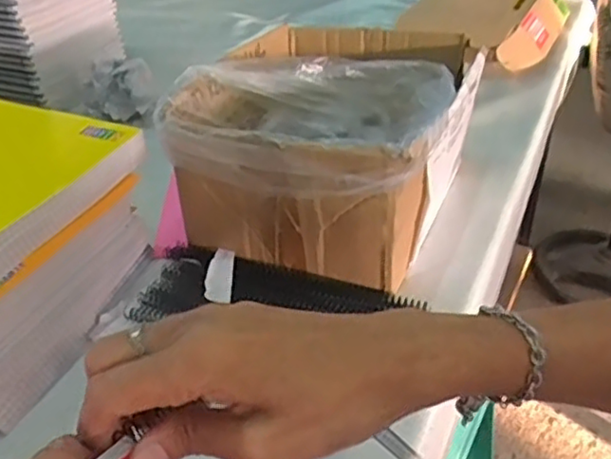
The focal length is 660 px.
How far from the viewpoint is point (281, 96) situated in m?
0.71

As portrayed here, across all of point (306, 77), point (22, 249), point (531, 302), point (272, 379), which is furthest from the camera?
point (531, 302)

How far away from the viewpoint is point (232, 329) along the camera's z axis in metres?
0.26

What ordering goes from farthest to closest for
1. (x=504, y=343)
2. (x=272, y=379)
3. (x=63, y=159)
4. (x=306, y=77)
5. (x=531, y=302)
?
(x=531, y=302) > (x=306, y=77) > (x=63, y=159) > (x=504, y=343) > (x=272, y=379)

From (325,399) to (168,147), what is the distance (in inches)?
15.87

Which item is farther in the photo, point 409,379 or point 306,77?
point 306,77

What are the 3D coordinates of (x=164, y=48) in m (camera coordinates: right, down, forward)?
(-0.267, -0.343, 1.244)

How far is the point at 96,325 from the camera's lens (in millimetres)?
617

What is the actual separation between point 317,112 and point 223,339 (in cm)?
50.8

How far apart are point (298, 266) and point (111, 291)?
184 mm

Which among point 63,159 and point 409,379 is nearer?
point 409,379

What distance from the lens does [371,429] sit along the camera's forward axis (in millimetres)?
263

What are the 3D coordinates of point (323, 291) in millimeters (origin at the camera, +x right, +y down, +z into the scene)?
(17, 60, 631)

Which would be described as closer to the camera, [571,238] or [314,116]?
[314,116]

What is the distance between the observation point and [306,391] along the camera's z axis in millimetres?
254

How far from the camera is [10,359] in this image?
517 mm

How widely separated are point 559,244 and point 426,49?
1.17m

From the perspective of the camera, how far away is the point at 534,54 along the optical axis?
0.99 meters

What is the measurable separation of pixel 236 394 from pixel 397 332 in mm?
73

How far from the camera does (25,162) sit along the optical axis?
56.8cm

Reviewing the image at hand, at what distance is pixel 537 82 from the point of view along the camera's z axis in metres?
0.98

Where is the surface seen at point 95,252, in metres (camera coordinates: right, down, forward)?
(-0.190, 0.021, 0.593)

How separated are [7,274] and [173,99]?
0.23 meters
